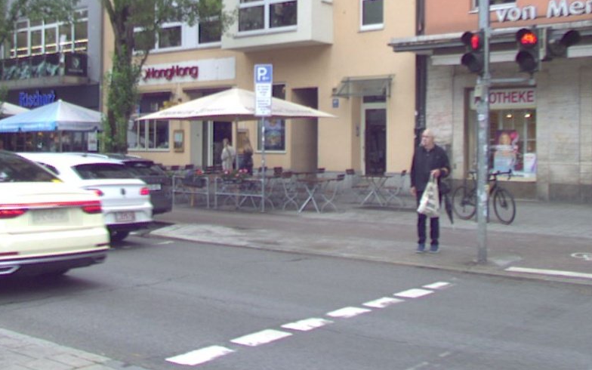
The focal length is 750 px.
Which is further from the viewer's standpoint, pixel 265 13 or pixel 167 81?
pixel 167 81

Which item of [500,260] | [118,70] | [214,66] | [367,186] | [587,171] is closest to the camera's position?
[500,260]

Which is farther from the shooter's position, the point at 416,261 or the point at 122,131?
the point at 122,131

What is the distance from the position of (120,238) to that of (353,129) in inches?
667

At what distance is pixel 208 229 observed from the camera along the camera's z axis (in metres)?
14.5

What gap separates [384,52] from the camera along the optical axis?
74.4 ft

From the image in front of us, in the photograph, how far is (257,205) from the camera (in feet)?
64.2

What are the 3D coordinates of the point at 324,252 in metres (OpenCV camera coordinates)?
(0.40, 0.99, 11.60)

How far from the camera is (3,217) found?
21.3ft

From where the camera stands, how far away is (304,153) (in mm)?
25483

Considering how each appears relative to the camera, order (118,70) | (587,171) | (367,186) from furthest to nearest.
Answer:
1. (367,186)
2. (118,70)
3. (587,171)

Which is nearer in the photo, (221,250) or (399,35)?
(221,250)

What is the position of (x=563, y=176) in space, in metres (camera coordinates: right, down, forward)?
(6.63, -0.25, 19.97)

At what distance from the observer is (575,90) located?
776 inches

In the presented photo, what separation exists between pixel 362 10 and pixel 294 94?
3527 millimetres

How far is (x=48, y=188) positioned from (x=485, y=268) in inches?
241

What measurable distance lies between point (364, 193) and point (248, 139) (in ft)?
18.8

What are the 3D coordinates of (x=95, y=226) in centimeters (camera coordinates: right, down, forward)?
(-185, 38, 684)

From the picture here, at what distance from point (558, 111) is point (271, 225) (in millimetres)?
8792

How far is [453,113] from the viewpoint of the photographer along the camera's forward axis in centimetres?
2156

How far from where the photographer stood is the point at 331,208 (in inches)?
713

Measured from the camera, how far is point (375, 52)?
2282 centimetres

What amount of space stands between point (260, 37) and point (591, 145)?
32.8 feet
